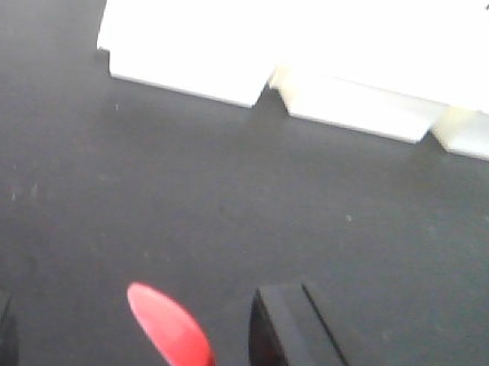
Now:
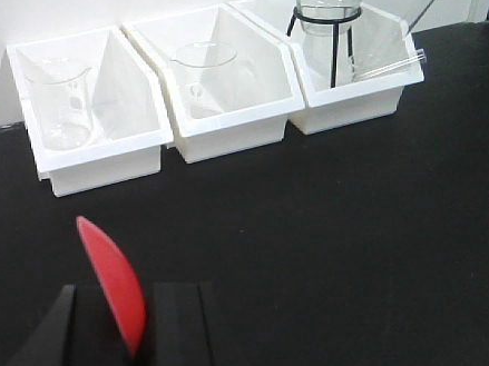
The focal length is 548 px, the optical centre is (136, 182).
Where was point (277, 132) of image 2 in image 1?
[415, 130]
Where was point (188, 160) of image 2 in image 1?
[291, 112]
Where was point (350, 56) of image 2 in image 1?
out of view
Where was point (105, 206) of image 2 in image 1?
[171, 112]
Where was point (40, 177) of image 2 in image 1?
[98, 45]
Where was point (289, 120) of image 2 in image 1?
[431, 127]
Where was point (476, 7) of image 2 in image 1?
out of view
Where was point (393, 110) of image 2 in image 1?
out of view
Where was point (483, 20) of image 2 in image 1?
out of view
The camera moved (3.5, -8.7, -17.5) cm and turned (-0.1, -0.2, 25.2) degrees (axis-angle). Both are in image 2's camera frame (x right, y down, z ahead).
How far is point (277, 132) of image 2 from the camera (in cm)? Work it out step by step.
Match in image 1: (415, 130)
Lens distortion: small
Corrected for the turn = (415, 130) rotated by (0.1, 0.2, -25.2) degrees = (368, 14)
Shift in y = 14 - 132 = -118 px
Pixels from centre = 14 - 182 = -168 px
Depth = (focal length * move down - pixels from centre * move ahead) / shift = (548 * (-8.7) - (-168) * (-17.5)) / (-118) = (-4767.6 - 2940) / (-118) = -7707.6 / (-118) = 65.3 cm
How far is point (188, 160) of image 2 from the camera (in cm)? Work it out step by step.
Match in image 1: (291, 112)
Lens distortion: small
Corrected for the turn = (291, 112) rotated by (0.1, 0.2, -25.2) degrees = (248, 51)
Shift in y = 51 - 160 = -109 px
Pixels from centre = 51 - 182 = -131 px
Depth = (focal length * move down - pixels from centre * move ahead) / shift = (548 * (-8.7) - (-131) * (-17.5)) / (-109) = (-4767.6 - 2292.5) / (-109) = -7060.1 / (-109) = 64.8 cm
